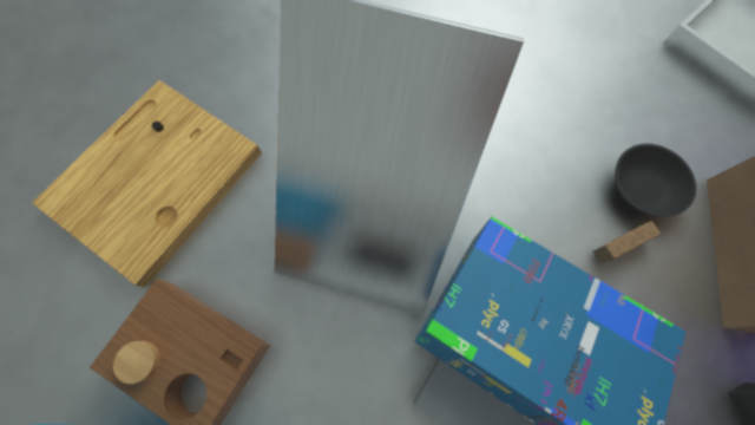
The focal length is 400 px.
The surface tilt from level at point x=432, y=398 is 0°.
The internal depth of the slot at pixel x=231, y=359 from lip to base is 6mm.
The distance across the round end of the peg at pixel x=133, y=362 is 31mm.
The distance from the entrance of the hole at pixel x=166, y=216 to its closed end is 7mm.
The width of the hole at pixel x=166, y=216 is 21mm.
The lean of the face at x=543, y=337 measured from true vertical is 80°.
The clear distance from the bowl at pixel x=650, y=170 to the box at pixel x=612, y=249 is 7mm.
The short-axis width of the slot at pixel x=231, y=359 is 9mm.
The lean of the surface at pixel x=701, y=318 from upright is 90°.
